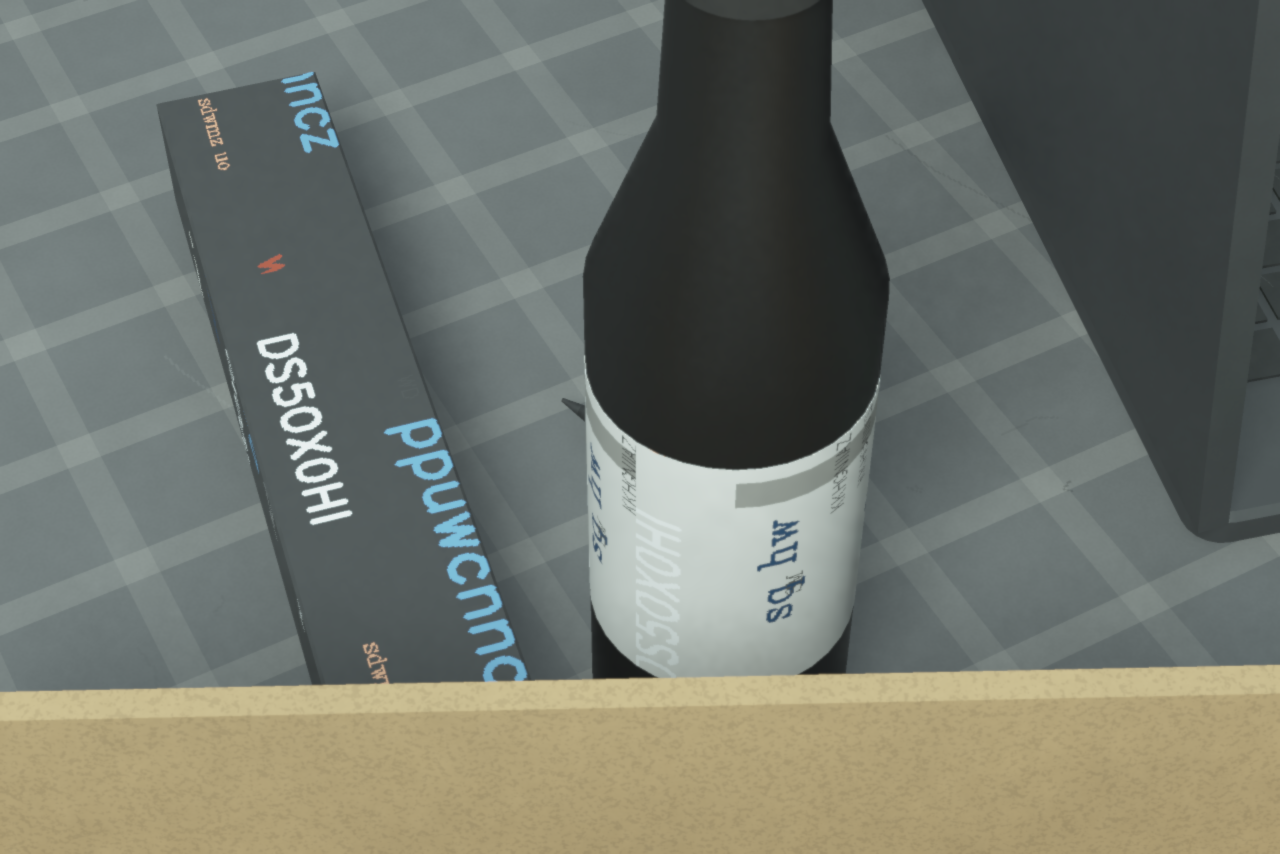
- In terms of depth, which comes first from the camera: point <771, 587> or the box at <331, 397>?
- Point <771, 587>.
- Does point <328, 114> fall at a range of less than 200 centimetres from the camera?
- Yes.
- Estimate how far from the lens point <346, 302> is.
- About 59.8 centimetres.
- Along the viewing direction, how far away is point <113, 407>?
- About 62.5 centimetres.
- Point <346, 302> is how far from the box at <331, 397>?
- About 3.2 centimetres.
